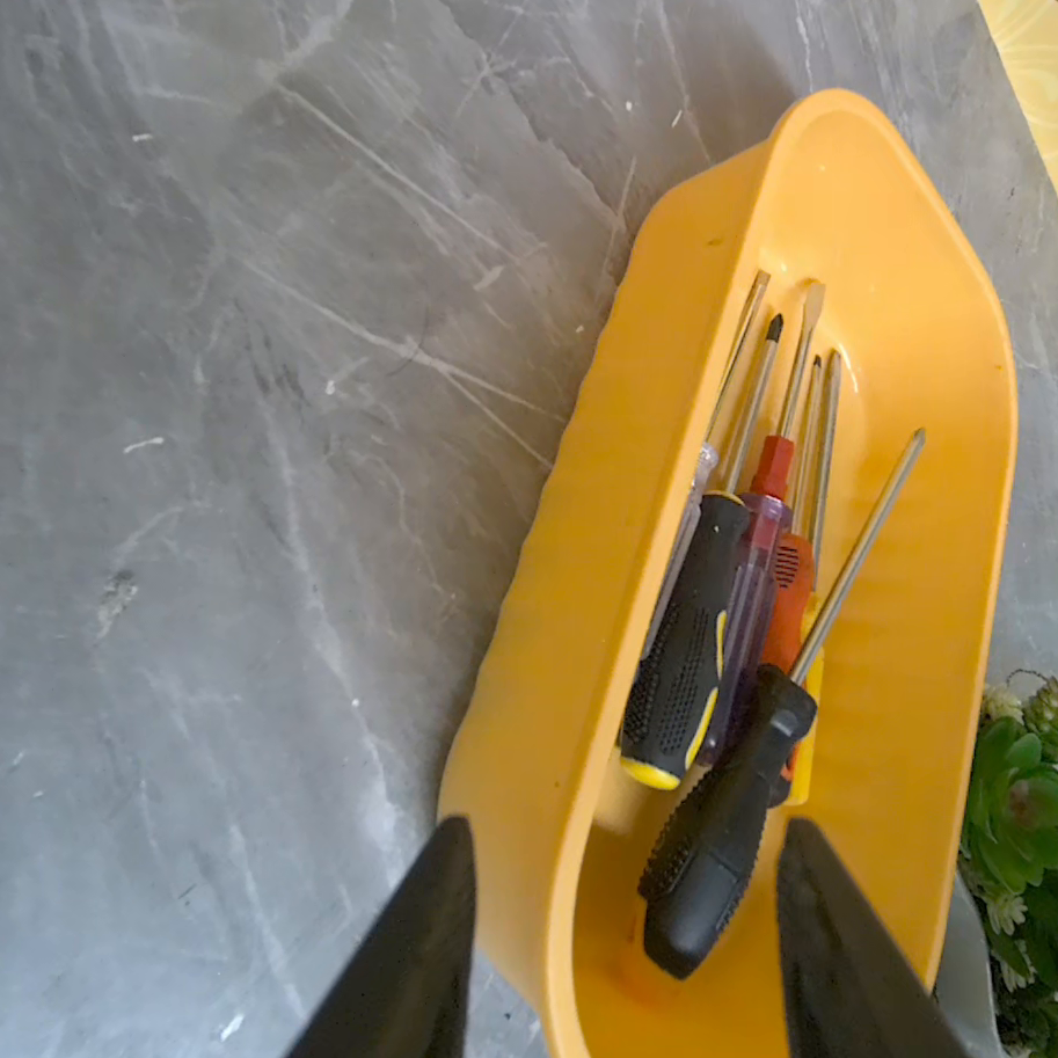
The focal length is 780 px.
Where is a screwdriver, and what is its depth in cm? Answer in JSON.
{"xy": [698, 874], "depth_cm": 22.3}
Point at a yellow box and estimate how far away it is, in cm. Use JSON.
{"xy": [830, 208], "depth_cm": 27.2}
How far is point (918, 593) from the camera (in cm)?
28.2
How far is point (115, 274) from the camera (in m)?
0.153
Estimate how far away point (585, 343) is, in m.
0.237
